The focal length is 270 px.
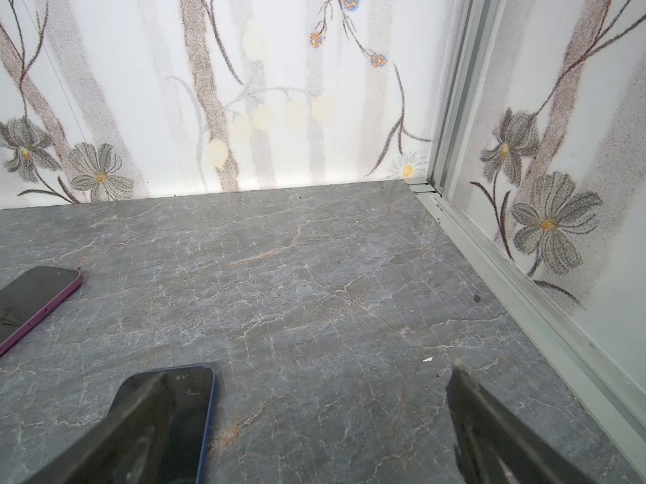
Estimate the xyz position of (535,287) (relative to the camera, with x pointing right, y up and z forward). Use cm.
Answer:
(25.5, -5.1, 34.9)

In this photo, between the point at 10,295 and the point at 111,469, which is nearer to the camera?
the point at 111,469

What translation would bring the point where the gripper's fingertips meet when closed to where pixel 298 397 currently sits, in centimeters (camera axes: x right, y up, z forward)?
(-1.2, -6.0, 10.8)

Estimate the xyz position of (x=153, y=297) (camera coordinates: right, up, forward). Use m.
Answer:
(-0.175, -0.053, 0.275)

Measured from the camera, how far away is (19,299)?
0.855 ft

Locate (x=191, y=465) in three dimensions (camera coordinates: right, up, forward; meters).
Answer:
(-0.079, -0.125, 0.165)

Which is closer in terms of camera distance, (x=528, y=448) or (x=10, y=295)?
(x=528, y=448)

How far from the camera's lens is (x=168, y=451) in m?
0.169

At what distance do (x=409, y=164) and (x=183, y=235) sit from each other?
1.327 ft

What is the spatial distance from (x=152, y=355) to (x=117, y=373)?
0.026 meters

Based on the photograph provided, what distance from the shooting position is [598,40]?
25.8 centimetres

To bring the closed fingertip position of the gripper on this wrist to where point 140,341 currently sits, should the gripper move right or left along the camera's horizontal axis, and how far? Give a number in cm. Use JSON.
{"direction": "left", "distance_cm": 15.6}

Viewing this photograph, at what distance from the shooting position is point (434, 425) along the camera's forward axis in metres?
0.193

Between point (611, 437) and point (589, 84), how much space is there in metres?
0.279

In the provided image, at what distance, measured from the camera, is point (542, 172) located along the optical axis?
32.8cm

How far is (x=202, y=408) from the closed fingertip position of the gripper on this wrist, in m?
0.133

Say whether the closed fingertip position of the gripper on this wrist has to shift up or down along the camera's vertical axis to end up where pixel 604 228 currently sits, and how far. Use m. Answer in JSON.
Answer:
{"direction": "up", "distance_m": 0.060}

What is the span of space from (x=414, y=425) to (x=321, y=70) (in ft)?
1.421

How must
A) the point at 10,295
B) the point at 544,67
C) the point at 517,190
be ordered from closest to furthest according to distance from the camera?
the point at 10,295
the point at 544,67
the point at 517,190

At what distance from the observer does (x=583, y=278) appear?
0.971ft

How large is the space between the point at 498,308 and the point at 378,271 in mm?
113

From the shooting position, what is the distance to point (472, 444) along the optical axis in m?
0.086

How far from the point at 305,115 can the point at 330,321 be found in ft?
1.084

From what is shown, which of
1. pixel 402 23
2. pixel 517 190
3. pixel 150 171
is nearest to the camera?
pixel 517 190

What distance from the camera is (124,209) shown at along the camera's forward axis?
40.8cm

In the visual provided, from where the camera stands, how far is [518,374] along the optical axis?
8.68 inches

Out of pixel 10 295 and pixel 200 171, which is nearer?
pixel 10 295
